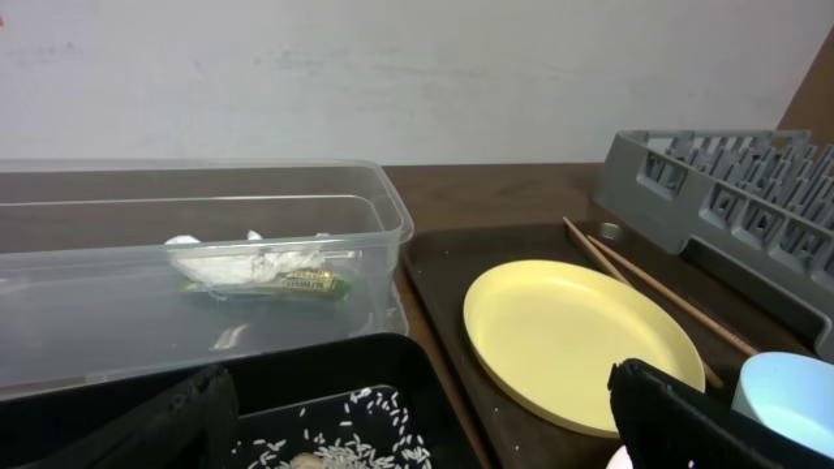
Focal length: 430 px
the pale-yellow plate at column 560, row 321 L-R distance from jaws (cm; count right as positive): 12.3
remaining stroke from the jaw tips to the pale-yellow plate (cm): 22.8
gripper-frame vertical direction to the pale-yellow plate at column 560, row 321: down
